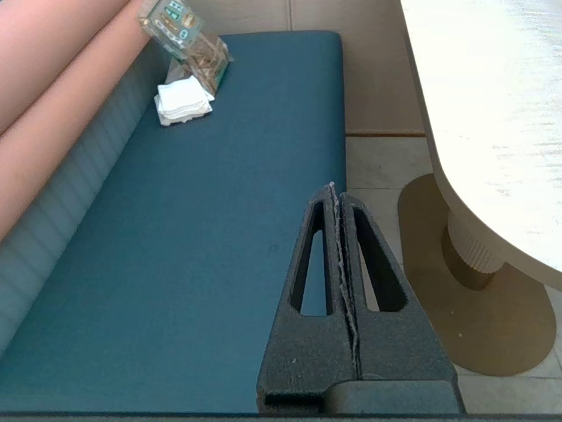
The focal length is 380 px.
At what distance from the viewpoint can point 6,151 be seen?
2.025ft

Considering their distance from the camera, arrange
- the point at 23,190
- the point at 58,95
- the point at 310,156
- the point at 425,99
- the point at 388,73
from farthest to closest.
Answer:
the point at 388,73
the point at 310,156
the point at 58,95
the point at 23,190
the point at 425,99

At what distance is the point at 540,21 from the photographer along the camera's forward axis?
1.902ft

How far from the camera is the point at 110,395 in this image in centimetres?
58.4

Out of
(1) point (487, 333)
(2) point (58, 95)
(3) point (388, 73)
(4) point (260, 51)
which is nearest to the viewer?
(2) point (58, 95)

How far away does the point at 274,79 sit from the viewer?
117.7cm

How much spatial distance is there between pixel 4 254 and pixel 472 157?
0.766m

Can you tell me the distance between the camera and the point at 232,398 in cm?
55.7

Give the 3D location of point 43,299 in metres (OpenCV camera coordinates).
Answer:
(-0.441, 0.164, 0.725)

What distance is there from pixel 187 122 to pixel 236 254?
1.582ft

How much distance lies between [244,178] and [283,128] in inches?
8.12

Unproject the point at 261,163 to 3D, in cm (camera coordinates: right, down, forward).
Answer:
(-4.4, -11.4, 91.3)

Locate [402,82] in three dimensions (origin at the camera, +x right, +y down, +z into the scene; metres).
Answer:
(0.510, -0.537, 1.576)

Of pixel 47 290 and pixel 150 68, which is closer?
pixel 47 290

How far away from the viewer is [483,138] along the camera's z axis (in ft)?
1.313

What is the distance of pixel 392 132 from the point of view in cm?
178.8

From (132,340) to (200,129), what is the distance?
0.580 meters

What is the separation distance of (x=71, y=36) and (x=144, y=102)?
364 millimetres

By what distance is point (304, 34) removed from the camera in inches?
54.35

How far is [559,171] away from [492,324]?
88.5 centimetres

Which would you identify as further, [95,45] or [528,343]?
[528,343]

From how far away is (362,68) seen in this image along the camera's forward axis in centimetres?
155.8

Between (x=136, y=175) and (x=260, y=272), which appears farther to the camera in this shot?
(x=136, y=175)
